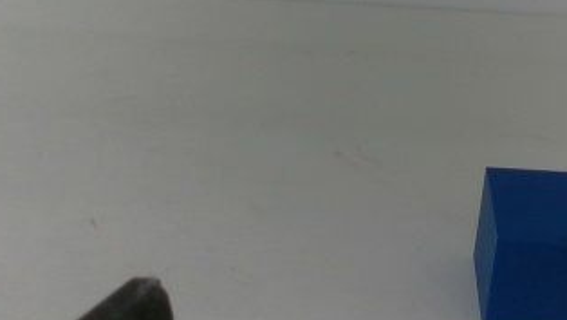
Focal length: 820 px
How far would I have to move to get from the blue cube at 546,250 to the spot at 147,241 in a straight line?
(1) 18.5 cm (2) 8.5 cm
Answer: 1
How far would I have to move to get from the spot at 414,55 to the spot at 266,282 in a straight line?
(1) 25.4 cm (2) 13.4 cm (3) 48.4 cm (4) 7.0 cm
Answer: 1
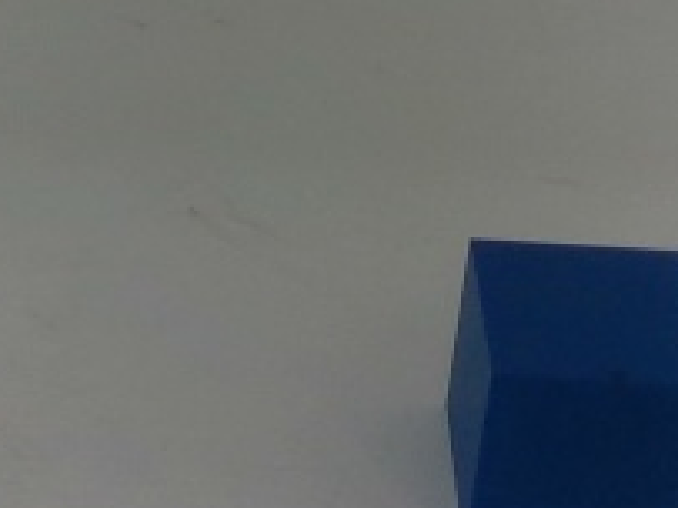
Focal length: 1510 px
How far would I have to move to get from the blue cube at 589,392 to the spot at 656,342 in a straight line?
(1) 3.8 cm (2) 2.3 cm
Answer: 2
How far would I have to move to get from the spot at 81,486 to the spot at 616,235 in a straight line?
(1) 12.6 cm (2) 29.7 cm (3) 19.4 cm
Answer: 3
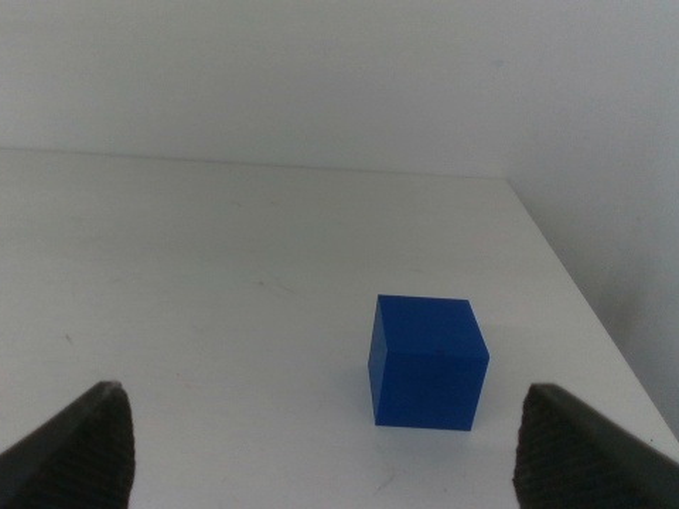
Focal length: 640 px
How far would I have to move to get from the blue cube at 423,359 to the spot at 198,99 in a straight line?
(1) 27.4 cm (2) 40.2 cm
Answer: 2
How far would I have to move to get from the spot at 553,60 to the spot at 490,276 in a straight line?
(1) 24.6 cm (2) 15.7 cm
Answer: 1
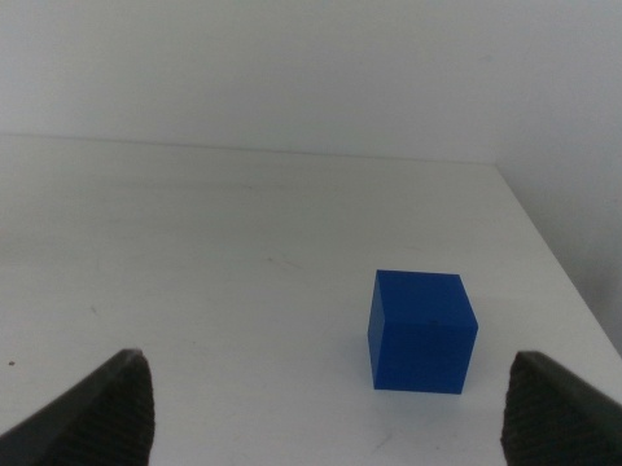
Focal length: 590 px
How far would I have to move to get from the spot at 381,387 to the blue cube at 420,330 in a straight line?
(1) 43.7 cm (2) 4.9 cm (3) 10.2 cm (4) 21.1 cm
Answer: 2
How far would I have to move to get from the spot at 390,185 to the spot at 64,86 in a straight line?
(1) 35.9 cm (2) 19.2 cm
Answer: 1
